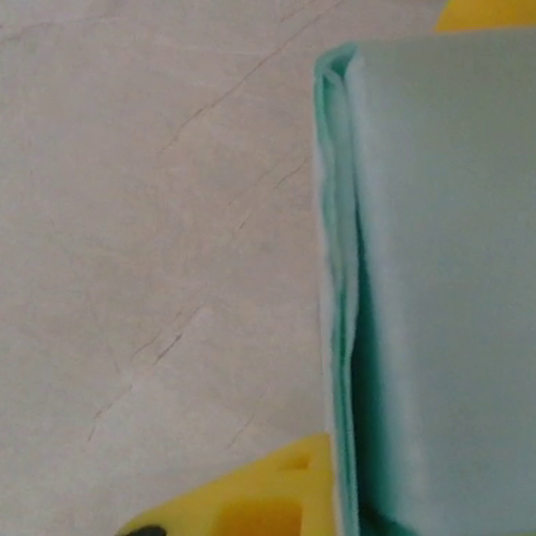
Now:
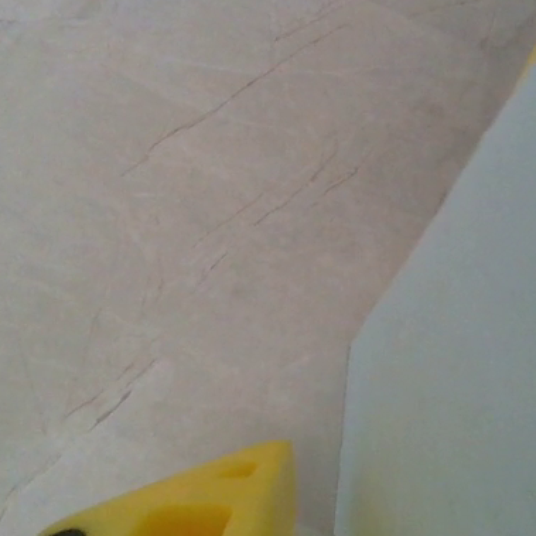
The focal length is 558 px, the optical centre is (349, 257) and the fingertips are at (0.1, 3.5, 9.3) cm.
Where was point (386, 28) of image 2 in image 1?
[381, 2]
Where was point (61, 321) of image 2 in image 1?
[121, 280]
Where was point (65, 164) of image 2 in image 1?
[110, 148]
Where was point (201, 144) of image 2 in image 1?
[223, 122]
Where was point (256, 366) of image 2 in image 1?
[283, 308]
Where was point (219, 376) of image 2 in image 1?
[253, 318]
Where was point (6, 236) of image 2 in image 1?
[68, 213]
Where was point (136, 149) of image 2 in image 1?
[168, 129]
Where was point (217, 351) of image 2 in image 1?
[249, 297]
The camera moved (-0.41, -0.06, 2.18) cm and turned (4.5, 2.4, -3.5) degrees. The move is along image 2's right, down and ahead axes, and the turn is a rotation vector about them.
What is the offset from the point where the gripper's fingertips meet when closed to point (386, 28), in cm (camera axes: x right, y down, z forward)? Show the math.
In image 1: (381, 2)
Lens distortion: small
With the camera's turn undone = (381, 2) rotated by (-4.5, -2.4, 3.5) degrees = (371, 55)
Shift in y = 55 - 28 = 27 px
Pixels from centre = 55 - 257 = -202 px
Depth = (focal length · move down - pixels from centre · move ahead) / shift = (558 · (-0.06) - (-202) · 2.18) / 27 = (-33.48 - (-440.36)) / 27 = 406.88 / 27 = 15.1 cm
Right of the camera = (x - centre x) · depth / focal length = (386 - 349) · 15.1 / 558 = 1.0 cm
Down from the camera = (y - centre y) · depth / focal length = (28 - 257) · 15.1 / 558 = -6.2 cm
Offset = (right, down, depth) - fingertips = (1.0, -6.2, 15.1) - (0.1, 3.5, 9.3) = (0.9, -9.7, 5.8) cm
Between the fingers? no
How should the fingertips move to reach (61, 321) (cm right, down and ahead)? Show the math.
In image 1: (121, 280)
Lens distortion: small
With the camera's turn undone = (121, 280) rotated by (-4.5, -2.4, 3.5) degrees = (90, 310)
Shift in x = 90 - 61 = 29 px
Pixels from centre = 90 - 349 = -259 px
Depth = (focal length · move right - pixels from centre · move ahead) / shift = (558 · (-0.41) - (-259) · 2.18) / 29 = (-228.78 - (-564.62)) / 29 = 335.84 / 29 = 11.6 cm
Right of the camera = (x - centre x) · depth / focal length = (61 - 349) · 11.6 / 558 = -6.0 cm
Down from the camera = (y - centre y) · depth / focal length = (321 - 257) · 11.6 / 558 = 1.3 cm
Offset = (right, down, depth) - fingertips = (-6.0, 1.3, 11.6) - (0.1, 3.5, 9.3) = (-6.1, -2.2, 2.3) cm
Between the fingers? no
